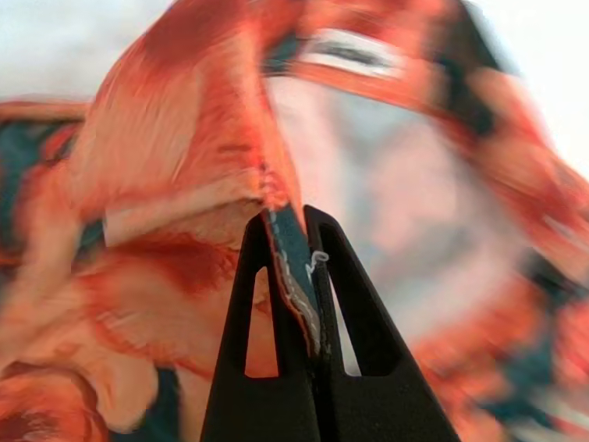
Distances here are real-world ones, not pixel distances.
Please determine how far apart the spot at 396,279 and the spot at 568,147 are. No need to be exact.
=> 0.19 m
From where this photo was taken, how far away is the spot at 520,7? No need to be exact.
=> 0.36 m
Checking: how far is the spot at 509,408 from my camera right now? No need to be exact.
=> 0.30 m
